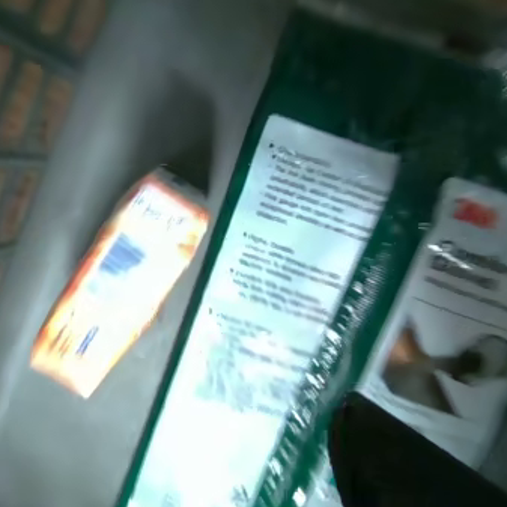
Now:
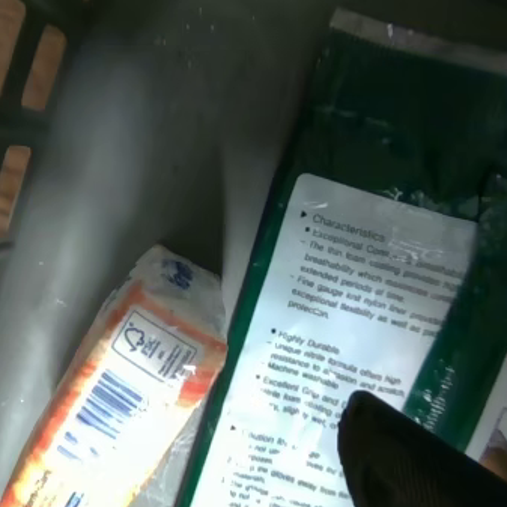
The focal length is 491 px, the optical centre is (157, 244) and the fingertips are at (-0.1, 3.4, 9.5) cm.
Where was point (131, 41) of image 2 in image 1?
[148, 6]
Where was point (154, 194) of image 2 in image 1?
[159, 125]
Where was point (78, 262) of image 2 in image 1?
[97, 177]
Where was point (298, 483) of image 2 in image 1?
[259, 358]
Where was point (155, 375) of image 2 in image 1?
[158, 232]
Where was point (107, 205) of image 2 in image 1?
[123, 132]
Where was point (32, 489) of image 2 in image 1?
[62, 324]
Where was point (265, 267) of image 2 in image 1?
[242, 182]
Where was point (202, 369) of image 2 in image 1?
[191, 232]
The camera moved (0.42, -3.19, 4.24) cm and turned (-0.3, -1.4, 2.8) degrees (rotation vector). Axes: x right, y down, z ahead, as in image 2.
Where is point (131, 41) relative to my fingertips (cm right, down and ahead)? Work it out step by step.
Same point in image 1: (148, 6)
Lens distortion: small
Corrected for the turn = (148, 6) rotated by (0.3, 1.4, -2.8) degrees = (148, 3)
Disparity in y = 3 − 41 = -38 px
Pixels from centre = 3 − 244 = -241 px
Depth = (focal length × move down − pixels from centre × move ahead) / disparity = (491 × (-3.19) − (-241) × 4.24) / (-38) = (-1566.29 − (-1021.84)) / (-38) = -544.45 / (-38) = 14.3 cm
Right of the camera = (x − centre x) × depth / focal length = (131 − 157) × 14.3 / 491 = -0.8 cm
Down from the camera = (y − centre y) × depth / focal length = (41 − 244) × 14.3 / 491 = -5.9 cm
From the fingertips = (right, down, depth) − fingertips = (-0.8, -5.9, 14.3) − (-0.1, 3.4, 9.5) = (-0.7, -9.3, 4.8) cm
Between the fingers? no
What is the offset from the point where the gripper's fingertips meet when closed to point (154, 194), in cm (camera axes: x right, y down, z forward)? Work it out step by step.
Same point in image 1: (159, 125)
Lens distortion: small
Corrected for the turn = (159, 125) rotated by (0.3, 1.4, -2.8) degrees = (165, 122)
Disparity in y = 122 − 194 = -72 px
Pixels from centre = 122 − 244 = -122 px
Depth = (focal length × move down − pixels from centre × move ahead) / disparity = (491 × (-3.19) − (-122) × 4.24) / (-72) = (-1566.29 − (-517.28)) / (-72) = -1049.01 / (-72) = 14.6 cm
Right of the camera = (x − centre x) × depth / focal length = (154 − 157) × 14.6 / 491 = -0.1 cm
Down from the camera = (y − centre y) × depth / focal length = (194 − 244) × 14.6 / 491 = -1.5 cm
From the fingertips = (right, down, depth) − fingertips = (-0.1, -1.5, 14.6) − (-0.1, 3.4, 9.5) = (0.0, -4.9, 5.1) cm
Between the fingers? no
